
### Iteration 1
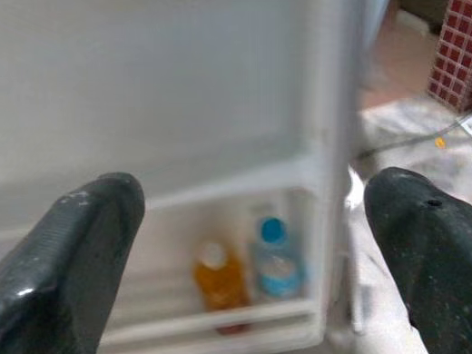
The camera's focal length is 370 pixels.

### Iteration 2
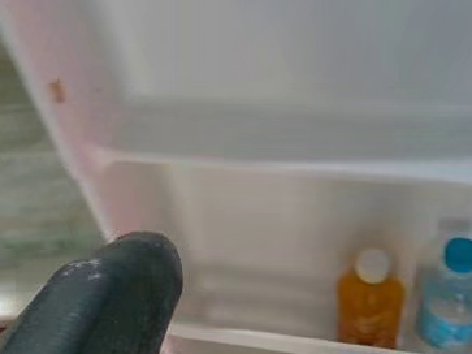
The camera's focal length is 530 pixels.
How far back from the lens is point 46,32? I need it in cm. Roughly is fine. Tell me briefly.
That's 36 cm.
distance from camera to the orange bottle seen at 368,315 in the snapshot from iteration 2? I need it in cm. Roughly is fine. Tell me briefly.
Approximately 49 cm.
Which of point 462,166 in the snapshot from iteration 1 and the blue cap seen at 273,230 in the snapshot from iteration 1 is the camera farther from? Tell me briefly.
Point 462,166 in the snapshot from iteration 1, I'd say.
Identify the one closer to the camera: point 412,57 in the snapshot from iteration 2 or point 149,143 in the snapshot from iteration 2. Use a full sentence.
The closer one is point 412,57 in the snapshot from iteration 2.
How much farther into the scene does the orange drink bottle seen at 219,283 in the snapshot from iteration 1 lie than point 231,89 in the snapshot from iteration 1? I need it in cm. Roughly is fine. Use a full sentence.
The orange drink bottle seen at 219,283 in the snapshot from iteration 1 sits 16 cm further back.
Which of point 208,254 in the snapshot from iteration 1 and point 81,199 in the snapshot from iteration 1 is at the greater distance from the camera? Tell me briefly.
Point 208,254 in the snapshot from iteration 1 lies farther out.
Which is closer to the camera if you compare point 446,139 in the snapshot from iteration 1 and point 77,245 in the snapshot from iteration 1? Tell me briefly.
Point 77,245 in the snapshot from iteration 1 is closest.
